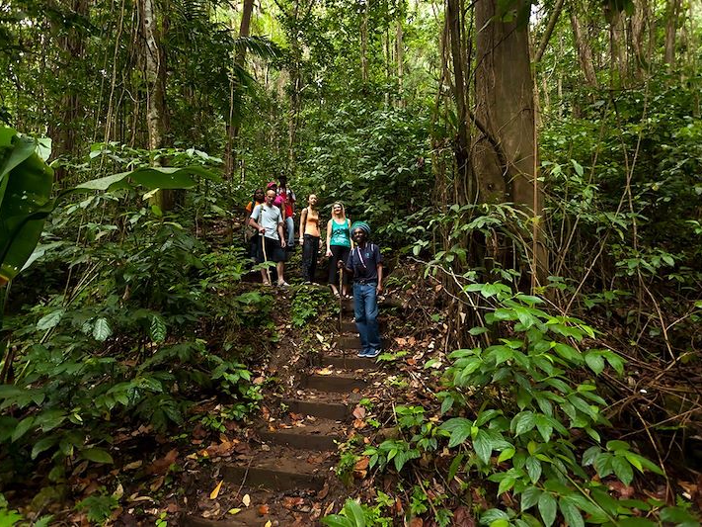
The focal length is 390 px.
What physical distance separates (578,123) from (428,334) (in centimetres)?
295

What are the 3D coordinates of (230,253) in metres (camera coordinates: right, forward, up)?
(-1.38, 4.48, 0.11)

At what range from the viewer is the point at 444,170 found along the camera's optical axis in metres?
3.82

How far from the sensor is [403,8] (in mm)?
7714

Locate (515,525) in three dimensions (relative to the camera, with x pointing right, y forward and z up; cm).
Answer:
(73, 170, -116)

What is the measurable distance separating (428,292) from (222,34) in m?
5.49

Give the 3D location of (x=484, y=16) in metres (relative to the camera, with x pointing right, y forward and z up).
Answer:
(1.08, 3.10, 1.99)

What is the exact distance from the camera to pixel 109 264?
3.37 metres

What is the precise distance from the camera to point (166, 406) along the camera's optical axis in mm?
3048

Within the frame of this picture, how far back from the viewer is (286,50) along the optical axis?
8385mm

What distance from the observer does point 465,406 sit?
9.12 ft

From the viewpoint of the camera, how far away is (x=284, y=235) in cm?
652

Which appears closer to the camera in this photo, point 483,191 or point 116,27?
point 483,191

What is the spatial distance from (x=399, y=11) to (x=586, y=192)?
604 centimetres

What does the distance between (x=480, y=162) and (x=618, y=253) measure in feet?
5.14

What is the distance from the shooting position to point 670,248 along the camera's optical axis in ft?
12.5

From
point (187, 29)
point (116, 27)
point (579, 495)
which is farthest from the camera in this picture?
point (187, 29)

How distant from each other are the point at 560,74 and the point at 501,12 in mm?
5894

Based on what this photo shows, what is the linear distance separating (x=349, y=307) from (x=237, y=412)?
2.23 meters

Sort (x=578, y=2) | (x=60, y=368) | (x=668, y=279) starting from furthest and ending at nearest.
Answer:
(x=668, y=279) → (x=578, y=2) → (x=60, y=368)

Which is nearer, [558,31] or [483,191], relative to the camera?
[483,191]

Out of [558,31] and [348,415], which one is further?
[558,31]

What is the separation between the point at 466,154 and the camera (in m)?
3.36
